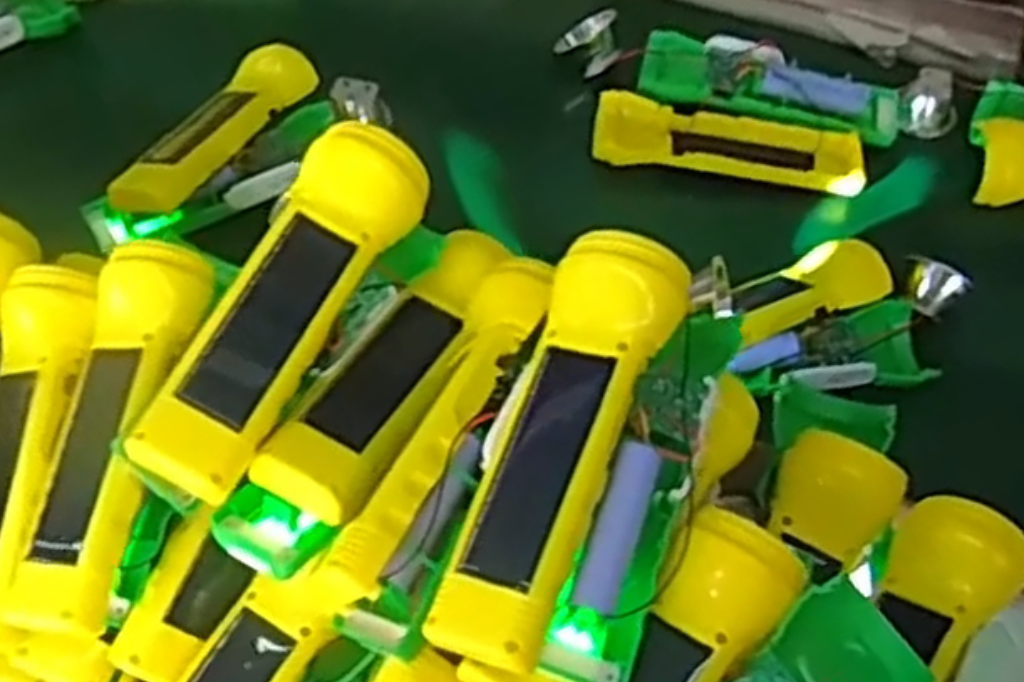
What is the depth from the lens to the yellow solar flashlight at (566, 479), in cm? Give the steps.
Edges: (643, 235), (459, 661)
Actual span across the view ~ 16.8 cm
Span in the image = sqrt((643 - 459)**2 + (661 - 235)**2) = 464 px
Focal length ~ 1130 px
Distance = focal length * actual span / span in the image = 1130 * 16.8 / 464 = 40.9 cm
